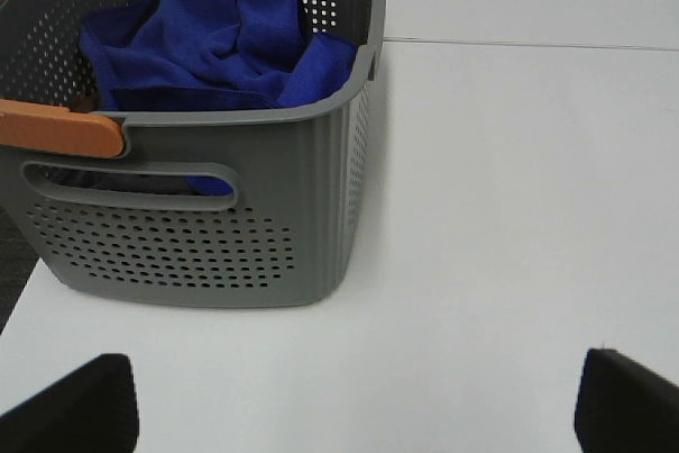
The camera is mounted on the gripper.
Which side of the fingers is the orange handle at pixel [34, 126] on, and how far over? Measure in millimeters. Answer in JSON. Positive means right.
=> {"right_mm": -157}
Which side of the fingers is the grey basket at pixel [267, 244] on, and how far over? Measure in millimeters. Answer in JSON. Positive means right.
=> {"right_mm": -55}
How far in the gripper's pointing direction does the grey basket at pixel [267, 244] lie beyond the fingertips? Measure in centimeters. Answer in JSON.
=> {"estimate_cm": 23.6}
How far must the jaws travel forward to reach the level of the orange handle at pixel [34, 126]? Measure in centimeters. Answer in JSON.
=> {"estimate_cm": 18.0}
